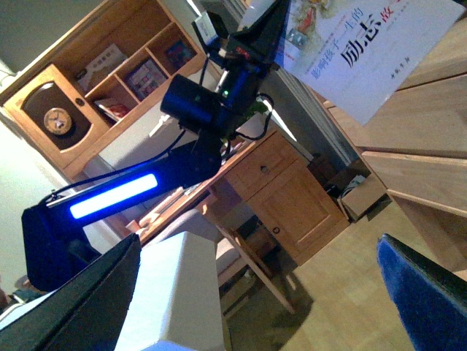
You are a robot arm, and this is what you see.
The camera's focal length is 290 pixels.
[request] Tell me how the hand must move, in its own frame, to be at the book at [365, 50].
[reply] Right by 131 mm, up by 34 mm and forward by 257 mm
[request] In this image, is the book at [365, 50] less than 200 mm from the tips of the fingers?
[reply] No
